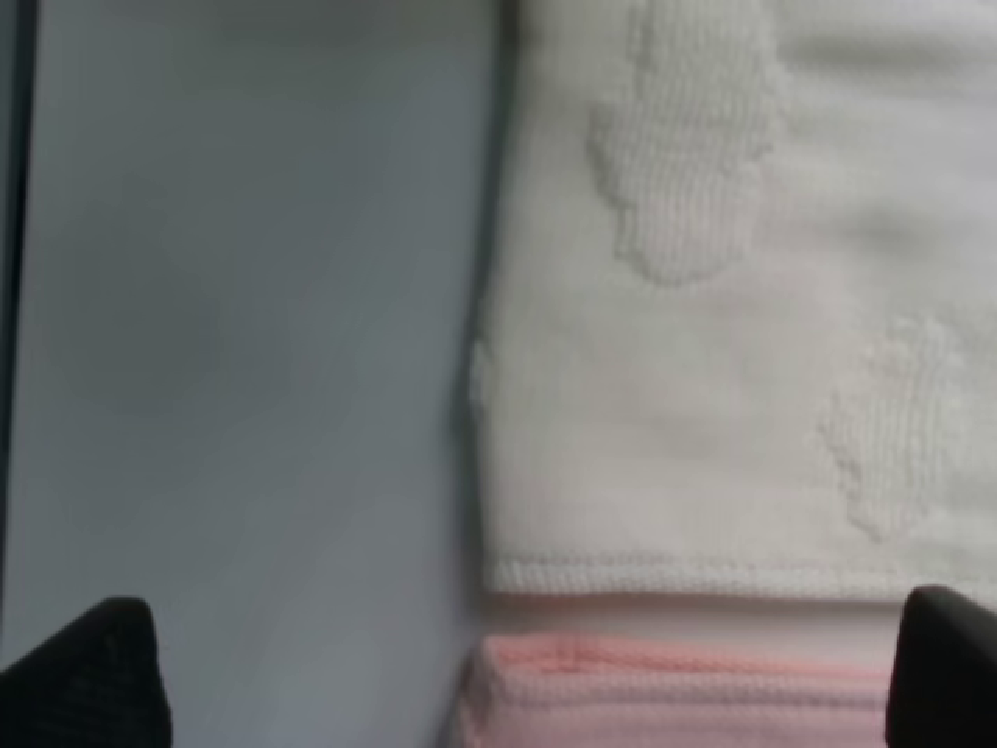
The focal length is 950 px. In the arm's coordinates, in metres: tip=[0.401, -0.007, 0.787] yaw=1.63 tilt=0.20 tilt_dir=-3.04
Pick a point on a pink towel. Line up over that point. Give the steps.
Pink towel: pixel (700, 700)
Going straight down, the gripper lands at: (510, 506)
Gap right in the image ≈ 0.034 m
Gap up in the image ≈ -0.034 m
Image right, in the arm's axes = (cos(yaw), sin(yaw)) = (cos(1.63), sin(1.63)) = (-0.059, 0.998)
Image up, in the arm's axes = (-sin(yaw), cos(yaw)) = (-0.998, -0.059)
Move = gap right × image right + gap up × image up = 0.034 × (-0.059, 0.998) + (-0.034) × (-0.998, -0.059) = (0.032, 0.036) m
Target = tip + move = (0.401, -0.007) + (0.032, 0.036) = (0.433, 0.029) m
Distance to move = √(0.032² + 0.036²) = 0.048 m
Lined up before the move (within 0.02 m)? 0.048 ≥ 0.02, so no
